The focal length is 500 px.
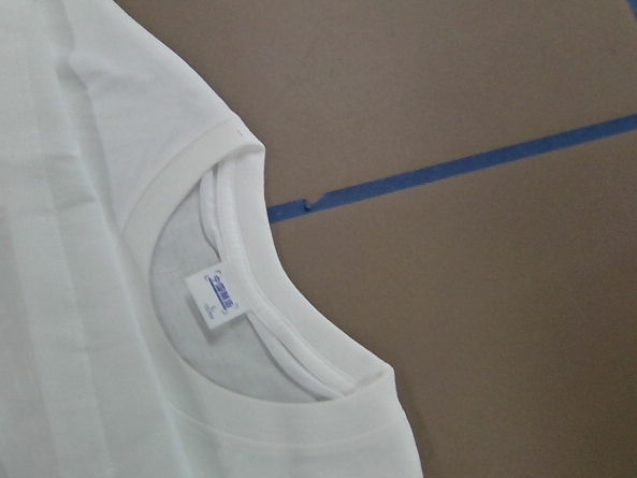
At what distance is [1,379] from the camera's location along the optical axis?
247mm

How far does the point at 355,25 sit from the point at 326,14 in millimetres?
21

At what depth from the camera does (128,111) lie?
294 millimetres

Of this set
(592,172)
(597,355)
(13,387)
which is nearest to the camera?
(13,387)

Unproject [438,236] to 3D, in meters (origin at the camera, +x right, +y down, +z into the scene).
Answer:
(0.070, -0.001, 0.292)

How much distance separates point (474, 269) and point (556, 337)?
0.194 ft

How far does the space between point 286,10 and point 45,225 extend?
20.0cm

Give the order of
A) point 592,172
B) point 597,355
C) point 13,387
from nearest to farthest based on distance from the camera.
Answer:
point 13,387 → point 597,355 → point 592,172

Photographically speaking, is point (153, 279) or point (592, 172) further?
point (592, 172)

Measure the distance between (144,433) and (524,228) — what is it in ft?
0.786

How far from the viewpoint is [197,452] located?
246 millimetres

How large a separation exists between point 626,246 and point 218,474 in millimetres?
266

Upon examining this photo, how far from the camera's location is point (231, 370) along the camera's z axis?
0.844 feet

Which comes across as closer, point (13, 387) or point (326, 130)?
point (13, 387)

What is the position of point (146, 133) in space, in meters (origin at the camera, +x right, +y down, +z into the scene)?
(-0.101, -0.062, 0.290)

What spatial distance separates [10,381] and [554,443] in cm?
28.5

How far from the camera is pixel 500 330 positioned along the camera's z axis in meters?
0.281

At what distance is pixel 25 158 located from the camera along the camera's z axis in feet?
0.913

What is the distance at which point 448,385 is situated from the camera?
0.885ft

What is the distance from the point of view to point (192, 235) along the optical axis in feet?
0.908

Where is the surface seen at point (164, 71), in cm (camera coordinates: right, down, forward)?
(-9.4, -10.3, 30.2)

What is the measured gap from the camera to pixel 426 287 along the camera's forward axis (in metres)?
0.284
